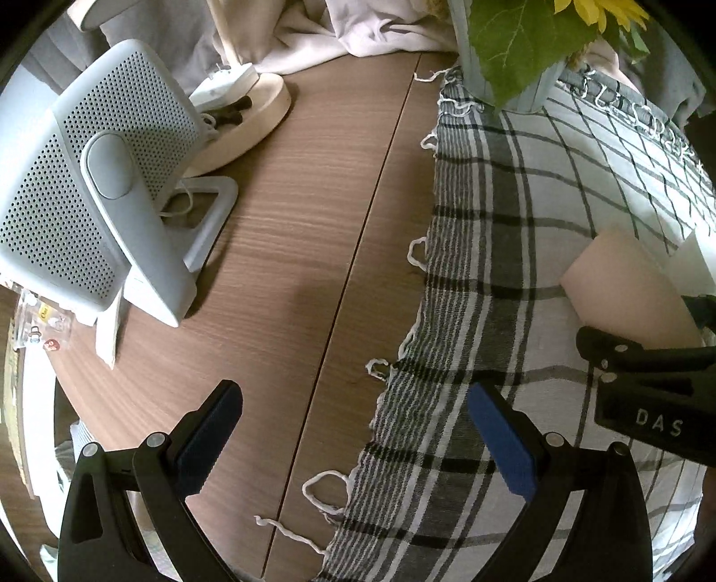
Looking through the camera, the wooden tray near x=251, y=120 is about 0.213 m away.
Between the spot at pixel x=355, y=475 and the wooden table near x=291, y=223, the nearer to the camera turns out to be the spot at pixel x=355, y=475.
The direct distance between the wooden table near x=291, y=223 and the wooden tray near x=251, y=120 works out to 0.132 m.
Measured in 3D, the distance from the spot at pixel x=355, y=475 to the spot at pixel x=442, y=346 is 0.089 m.
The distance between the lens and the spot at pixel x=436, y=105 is 0.216 m.
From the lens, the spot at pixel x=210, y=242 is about 0.201 m away.
